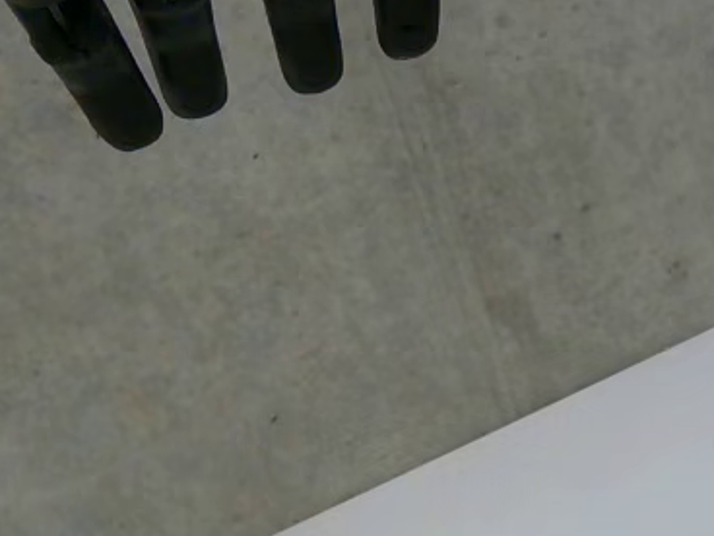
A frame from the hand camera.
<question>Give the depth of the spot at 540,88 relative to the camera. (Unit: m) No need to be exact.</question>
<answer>0.69m.</answer>
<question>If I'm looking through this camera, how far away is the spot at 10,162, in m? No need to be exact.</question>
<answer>0.62m.</answer>
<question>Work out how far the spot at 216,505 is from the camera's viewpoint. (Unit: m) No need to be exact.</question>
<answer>0.68m.</answer>
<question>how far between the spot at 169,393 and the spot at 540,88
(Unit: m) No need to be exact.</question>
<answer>0.42m.</answer>
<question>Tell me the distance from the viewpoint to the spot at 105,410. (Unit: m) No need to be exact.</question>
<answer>0.65m.</answer>
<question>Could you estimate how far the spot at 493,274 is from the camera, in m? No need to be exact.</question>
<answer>0.70m.</answer>
